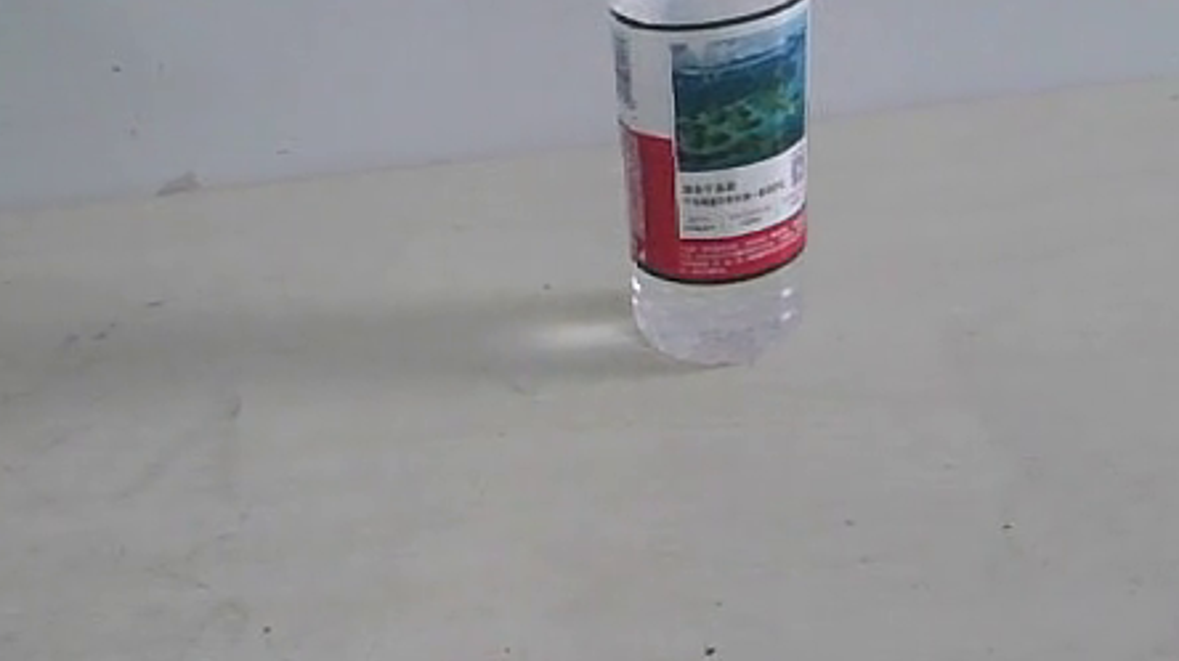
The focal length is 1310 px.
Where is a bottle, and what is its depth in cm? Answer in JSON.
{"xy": [707, 17], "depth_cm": 40.3}
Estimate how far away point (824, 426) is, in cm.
44.2
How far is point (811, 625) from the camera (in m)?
0.368
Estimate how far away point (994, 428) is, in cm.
42.9
